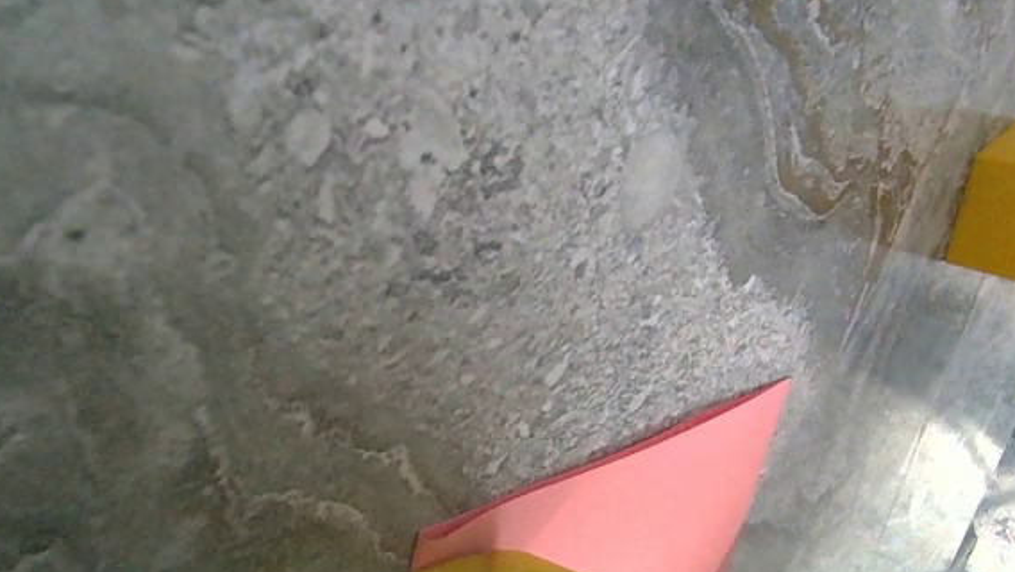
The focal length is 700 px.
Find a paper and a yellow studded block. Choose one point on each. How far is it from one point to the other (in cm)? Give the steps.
Paper: pixel (647, 519), depth ~ 12.4 cm
Yellow studded block: pixel (992, 235), depth ~ 18.2 cm
Gap in the image plane ~ 12.0 cm
Depth gap = 18.2 - 12.4 = 5.8 cm
Straight-line distance = sqrt(gap in the image plane**2 + depth gap**2) = sqrt(12.0**2 + 5.8**2) = 13.3 cm
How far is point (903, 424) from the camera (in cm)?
23.6
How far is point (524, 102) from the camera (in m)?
0.068
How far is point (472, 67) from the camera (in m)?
0.063
